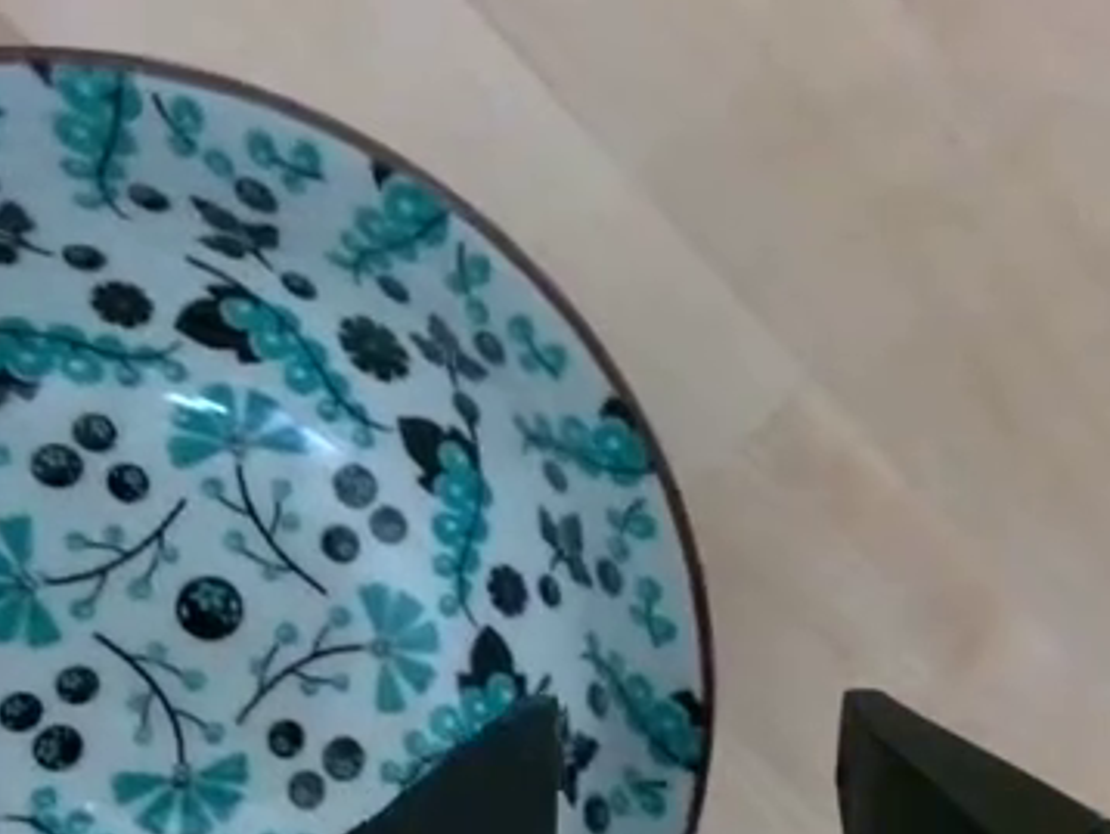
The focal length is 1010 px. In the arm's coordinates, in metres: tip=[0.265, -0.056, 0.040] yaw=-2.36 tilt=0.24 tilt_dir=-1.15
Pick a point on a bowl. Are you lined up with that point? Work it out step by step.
Bowl: at (66, 497)
Where the gripper would land: (638, 641)
Offset right in the picture ≈ -0.081 m
Offset up in the picture ≈ 0.023 m
Picture right, in the arm's axes = (cos(yaw), sin(yaw)) = (cos(-2.36), sin(-2.36)) = (-0.710, -0.704)
Picture up, in the arm's axes = (-sin(yaw), cos(yaw)) = (0.704, -0.710)
Move = offset right × picture right + offset up × picture up = -0.081 × (-0.710, -0.704) + 0.023 × (0.704, -0.710) = (0.074, 0.041) m
Target = tip + move = (0.265, -0.056) + (0.074, 0.041) = (0.339, -0.015) m
Distance to move = √(0.074² + 0.041²) = 0.085 m
Lined up (within 0.02 m)? 0.085 ≥ 0.02, so no
